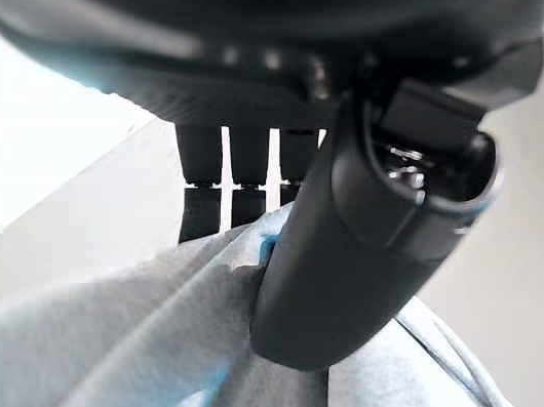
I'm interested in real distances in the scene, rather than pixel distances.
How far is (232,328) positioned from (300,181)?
74 mm

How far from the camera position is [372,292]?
62 mm

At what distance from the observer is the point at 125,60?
0.055 meters

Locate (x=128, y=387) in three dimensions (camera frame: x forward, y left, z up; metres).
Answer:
(0.113, 0.053, -0.069)

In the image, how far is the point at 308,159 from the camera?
0.139m

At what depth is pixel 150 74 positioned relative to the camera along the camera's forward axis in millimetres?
57

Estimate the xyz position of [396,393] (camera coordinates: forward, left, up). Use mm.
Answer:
(76, -32, -49)

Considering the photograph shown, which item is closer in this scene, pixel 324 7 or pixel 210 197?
pixel 324 7

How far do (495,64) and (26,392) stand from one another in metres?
0.201

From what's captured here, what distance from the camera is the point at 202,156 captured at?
5.48 inches

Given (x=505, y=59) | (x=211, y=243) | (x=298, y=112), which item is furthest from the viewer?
(x=211, y=243)

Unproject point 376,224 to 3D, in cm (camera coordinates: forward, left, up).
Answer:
(5.2, -1.8, -0.4)

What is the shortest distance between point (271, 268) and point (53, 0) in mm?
62

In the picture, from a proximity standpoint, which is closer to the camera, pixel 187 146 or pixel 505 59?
pixel 505 59

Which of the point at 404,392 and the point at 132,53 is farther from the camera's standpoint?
the point at 404,392

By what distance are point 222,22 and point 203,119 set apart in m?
0.039

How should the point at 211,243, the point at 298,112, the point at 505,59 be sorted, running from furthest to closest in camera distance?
the point at 211,243, the point at 298,112, the point at 505,59

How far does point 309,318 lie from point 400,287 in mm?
22

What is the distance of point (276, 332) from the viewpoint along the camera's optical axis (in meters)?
0.078

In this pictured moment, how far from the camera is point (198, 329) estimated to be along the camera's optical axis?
99 millimetres

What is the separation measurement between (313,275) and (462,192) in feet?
0.102

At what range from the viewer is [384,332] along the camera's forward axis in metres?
0.111

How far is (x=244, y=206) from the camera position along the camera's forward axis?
0.151 m
